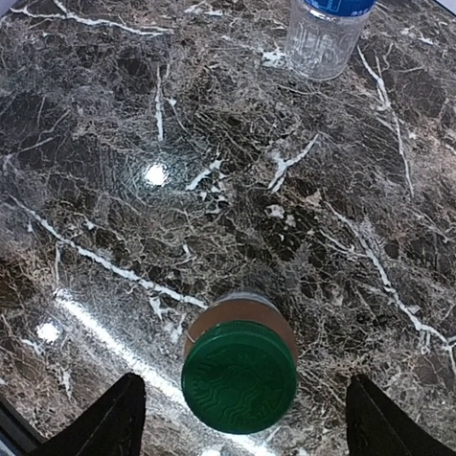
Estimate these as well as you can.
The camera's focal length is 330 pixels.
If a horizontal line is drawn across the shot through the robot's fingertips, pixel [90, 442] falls below it.
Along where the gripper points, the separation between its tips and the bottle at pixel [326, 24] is 20.3 centimeters.
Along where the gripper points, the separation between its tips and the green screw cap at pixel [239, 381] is 0.6 centimeters.
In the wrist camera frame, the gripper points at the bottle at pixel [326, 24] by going up.
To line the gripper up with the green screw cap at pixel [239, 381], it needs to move 0.2 centimeters left.
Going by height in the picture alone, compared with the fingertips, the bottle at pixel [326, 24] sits higher.
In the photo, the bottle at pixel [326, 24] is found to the right of the gripper.
